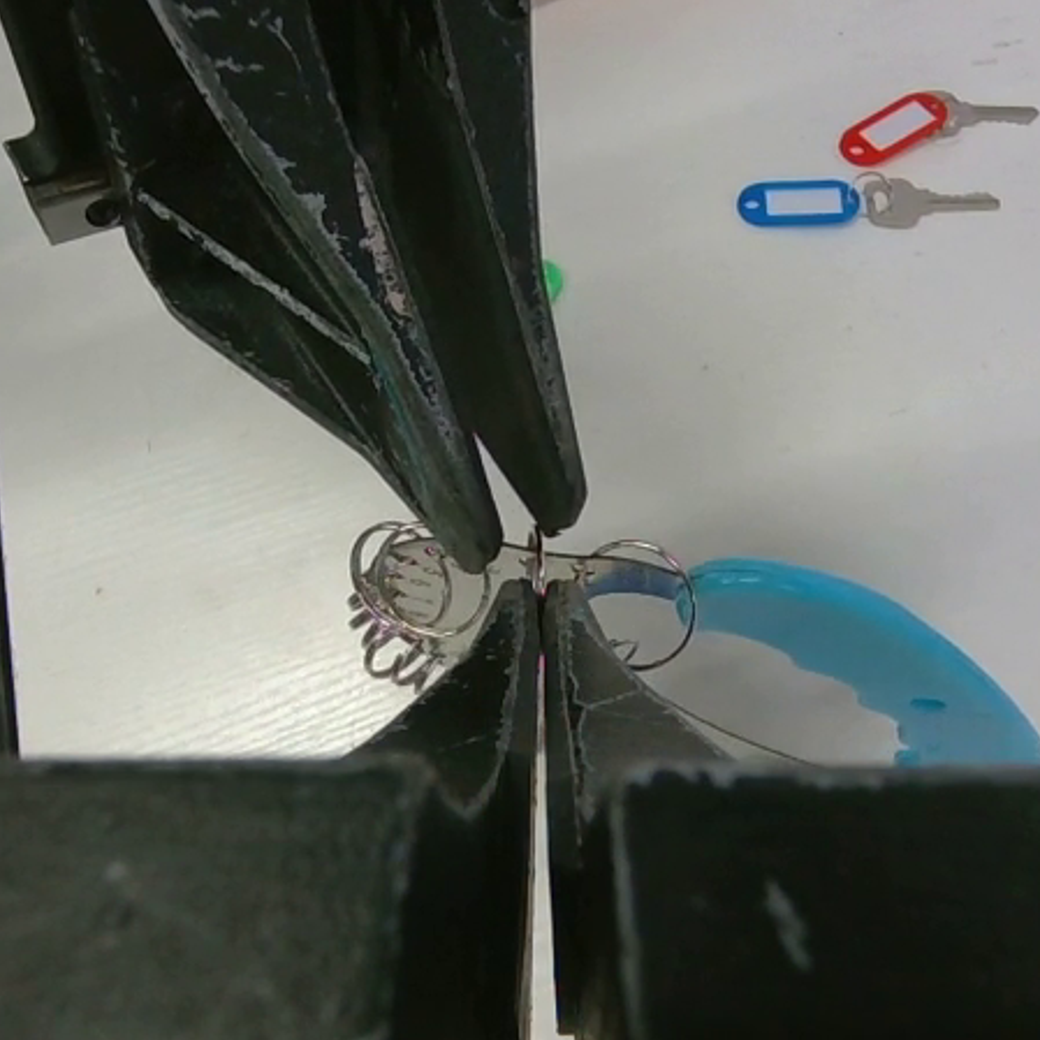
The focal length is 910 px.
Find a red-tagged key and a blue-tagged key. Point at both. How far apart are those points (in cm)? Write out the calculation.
Red-tagged key: pixel (892, 126), depth ≈ 37.6 cm
Blue-tagged key: pixel (800, 204), depth ≈ 36.2 cm
Difference in the image plane ≈ 5.7 cm
Depth difference = 37.6 - 36.2 = 1.4 cm
Straight-line distance = √(difference in the image plane² + depth difference²) = √(5.7² + 1.4²) = 5.9 cm
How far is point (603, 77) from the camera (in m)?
0.401
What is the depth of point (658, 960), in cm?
3.2
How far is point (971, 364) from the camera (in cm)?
33.0
